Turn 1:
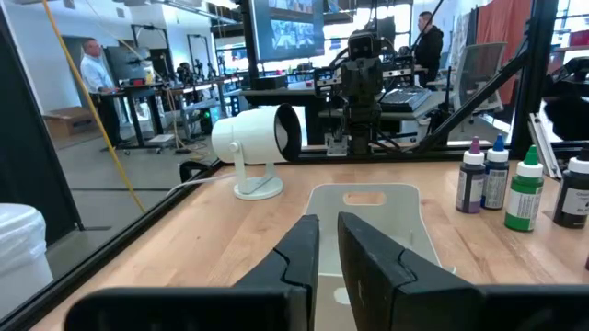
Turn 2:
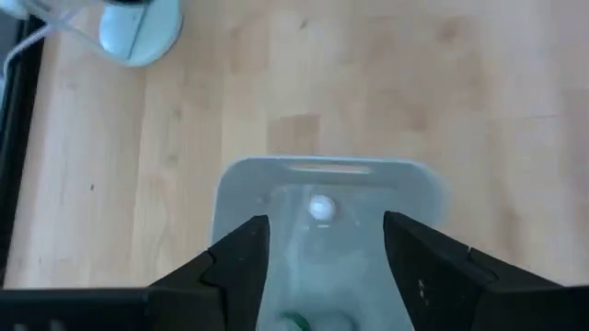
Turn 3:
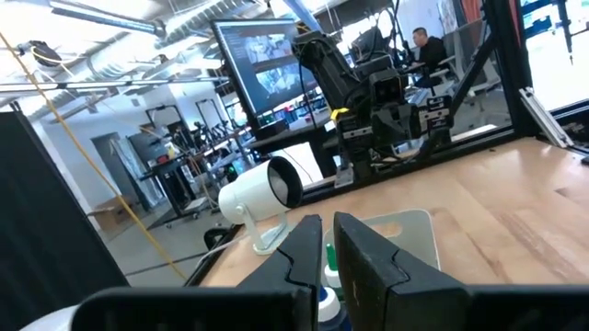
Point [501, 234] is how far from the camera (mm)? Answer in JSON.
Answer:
{"estimate_mm": 401}
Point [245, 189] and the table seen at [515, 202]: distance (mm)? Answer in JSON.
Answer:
{"estimate_mm": 453}
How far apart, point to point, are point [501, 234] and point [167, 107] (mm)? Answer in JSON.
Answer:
{"estimate_mm": 5192}
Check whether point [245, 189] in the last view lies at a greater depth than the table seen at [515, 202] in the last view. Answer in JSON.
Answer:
{"estimate": true}
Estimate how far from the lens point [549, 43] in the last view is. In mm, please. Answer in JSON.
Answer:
{"estimate_mm": 3356}
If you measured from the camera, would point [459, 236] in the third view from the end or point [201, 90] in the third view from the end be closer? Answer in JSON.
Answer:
{"estimate": "point [459, 236] in the third view from the end"}
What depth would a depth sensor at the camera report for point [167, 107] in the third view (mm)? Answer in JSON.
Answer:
{"estimate_mm": 4868}
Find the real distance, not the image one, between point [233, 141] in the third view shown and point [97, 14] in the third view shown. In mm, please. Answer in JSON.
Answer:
{"estimate_mm": 2382}
